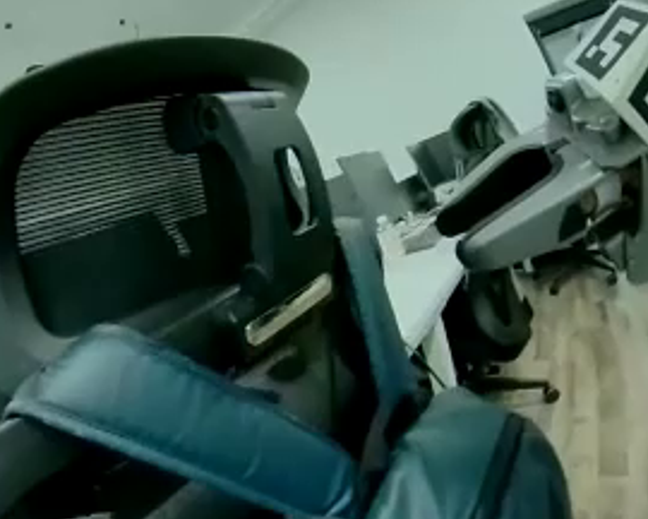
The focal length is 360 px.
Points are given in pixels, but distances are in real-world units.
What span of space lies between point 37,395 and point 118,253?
0.103m

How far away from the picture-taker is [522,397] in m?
1.458

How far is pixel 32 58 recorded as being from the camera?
2.205 meters

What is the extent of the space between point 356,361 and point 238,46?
9.62 inches

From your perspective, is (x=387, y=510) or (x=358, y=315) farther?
(x=358, y=315)

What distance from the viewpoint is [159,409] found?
0.150 m

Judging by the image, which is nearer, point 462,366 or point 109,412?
point 109,412

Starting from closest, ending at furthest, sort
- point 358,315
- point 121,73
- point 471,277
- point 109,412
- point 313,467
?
point 109,412 → point 121,73 → point 313,467 → point 358,315 → point 471,277

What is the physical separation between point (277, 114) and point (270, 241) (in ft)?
0.245

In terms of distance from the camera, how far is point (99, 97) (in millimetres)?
165

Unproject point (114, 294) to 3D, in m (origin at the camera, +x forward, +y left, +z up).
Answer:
(0.197, 0.127, -0.017)

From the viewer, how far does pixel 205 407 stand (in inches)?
6.56

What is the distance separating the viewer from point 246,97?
19.6cm

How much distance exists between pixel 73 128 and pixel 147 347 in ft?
0.426

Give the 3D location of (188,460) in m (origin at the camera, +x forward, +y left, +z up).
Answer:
(0.149, 0.062, -0.097)

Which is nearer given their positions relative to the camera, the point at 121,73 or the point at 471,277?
the point at 121,73

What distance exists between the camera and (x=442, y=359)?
947mm

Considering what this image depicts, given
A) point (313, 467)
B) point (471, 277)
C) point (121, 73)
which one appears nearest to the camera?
point (121, 73)

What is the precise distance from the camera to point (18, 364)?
0.149 metres

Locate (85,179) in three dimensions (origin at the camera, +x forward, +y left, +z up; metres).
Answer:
(0.182, 0.132, 0.054)

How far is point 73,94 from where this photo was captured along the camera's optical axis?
0.154 m

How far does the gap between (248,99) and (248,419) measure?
0.574ft
